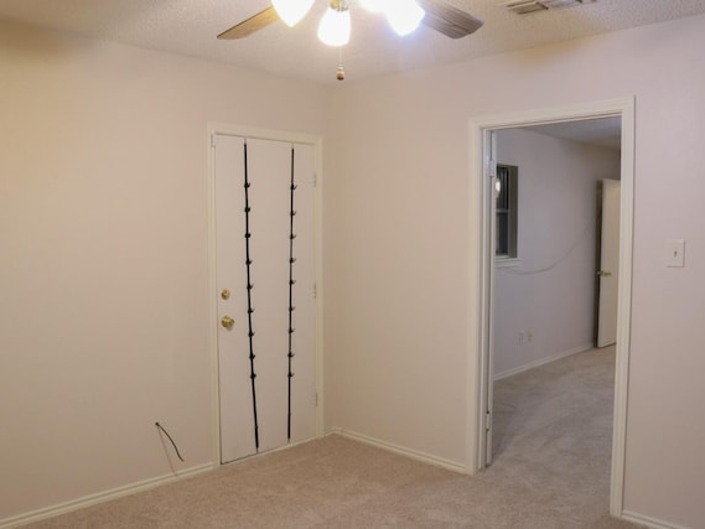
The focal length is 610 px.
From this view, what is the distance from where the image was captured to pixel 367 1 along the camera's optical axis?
74.5 inches

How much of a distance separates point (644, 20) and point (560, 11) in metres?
0.42

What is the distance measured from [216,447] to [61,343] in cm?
111

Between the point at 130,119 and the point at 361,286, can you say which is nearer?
the point at 130,119

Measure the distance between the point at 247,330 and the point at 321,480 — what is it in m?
0.96

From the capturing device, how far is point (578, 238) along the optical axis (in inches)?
259

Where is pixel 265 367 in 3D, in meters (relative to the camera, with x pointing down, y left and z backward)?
(0.64, 0.54, -3.79)

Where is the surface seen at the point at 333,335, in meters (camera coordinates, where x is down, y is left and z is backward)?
(0.48, 0.13, -4.14)

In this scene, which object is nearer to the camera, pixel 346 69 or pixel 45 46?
pixel 45 46

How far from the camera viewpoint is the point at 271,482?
3378 mm

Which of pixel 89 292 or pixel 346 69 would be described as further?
pixel 346 69

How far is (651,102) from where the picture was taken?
283cm

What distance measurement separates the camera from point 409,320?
3751 millimetres

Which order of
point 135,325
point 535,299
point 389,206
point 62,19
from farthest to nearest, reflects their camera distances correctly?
point 535,299, point 389,206, point 135,325, point 62,19

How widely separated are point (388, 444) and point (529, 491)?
94 centimetres

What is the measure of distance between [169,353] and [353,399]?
1.33 metres

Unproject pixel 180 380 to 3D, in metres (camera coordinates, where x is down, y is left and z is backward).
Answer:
(0.65, 0.95, -3.38)

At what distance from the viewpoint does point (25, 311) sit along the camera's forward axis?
2.81 meters

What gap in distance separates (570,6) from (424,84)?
3.79 feet

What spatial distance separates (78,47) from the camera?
291 centimetres

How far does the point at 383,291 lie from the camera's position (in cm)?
388

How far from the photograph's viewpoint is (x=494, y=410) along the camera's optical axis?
465cm

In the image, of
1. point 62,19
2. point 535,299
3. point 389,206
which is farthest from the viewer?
point 535,299
